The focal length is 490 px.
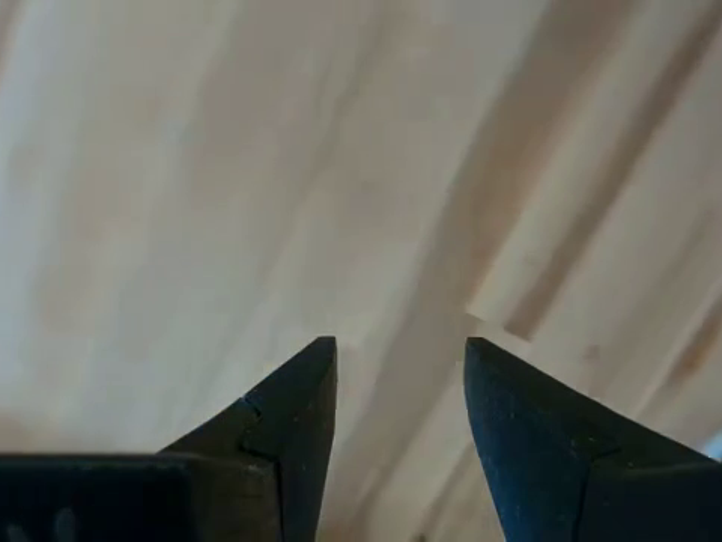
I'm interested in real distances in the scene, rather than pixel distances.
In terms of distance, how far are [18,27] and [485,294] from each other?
270 mm

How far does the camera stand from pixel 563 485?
2.57 inches

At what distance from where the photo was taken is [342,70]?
0.799 ft

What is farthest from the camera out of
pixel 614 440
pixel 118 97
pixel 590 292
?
pixel 590 292

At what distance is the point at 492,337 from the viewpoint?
0.28 metres

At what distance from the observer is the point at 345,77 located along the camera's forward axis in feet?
0.80

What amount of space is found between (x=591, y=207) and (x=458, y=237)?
0.249 feet

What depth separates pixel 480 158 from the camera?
0.26m

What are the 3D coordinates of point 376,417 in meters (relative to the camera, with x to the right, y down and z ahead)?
(0.010, 0.088, 0.291)

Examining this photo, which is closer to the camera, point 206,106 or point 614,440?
point 614,440

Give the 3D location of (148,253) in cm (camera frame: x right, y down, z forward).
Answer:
(-11.4, -0.9, 26.0)

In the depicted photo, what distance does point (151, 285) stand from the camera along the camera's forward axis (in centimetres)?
26.4

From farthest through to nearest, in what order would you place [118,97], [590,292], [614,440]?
[590,292]
[118,97]
[614,440]

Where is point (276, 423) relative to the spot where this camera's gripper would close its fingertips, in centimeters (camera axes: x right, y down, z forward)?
(-2.2, 0.0, -4.4)

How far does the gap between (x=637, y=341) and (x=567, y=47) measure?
172 mm

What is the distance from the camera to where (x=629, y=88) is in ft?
0.83

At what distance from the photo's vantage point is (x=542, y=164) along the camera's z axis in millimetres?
260

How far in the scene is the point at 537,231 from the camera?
269 mm

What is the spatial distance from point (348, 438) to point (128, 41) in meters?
0.24

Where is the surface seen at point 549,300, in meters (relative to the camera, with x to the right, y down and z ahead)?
(0.109, 0.017, 0.279)

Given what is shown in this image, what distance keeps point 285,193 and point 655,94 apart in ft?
0.66

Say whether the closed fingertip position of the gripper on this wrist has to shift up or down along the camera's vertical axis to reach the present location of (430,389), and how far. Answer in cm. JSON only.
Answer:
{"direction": "down", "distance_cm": 5.0}

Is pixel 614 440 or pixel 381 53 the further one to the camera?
pixel 381 53

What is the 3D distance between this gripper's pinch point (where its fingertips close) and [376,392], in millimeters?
185

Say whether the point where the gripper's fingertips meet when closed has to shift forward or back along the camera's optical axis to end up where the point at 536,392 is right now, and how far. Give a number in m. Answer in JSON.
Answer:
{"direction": "back", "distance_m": 0.031}

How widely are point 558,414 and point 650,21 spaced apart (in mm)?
258
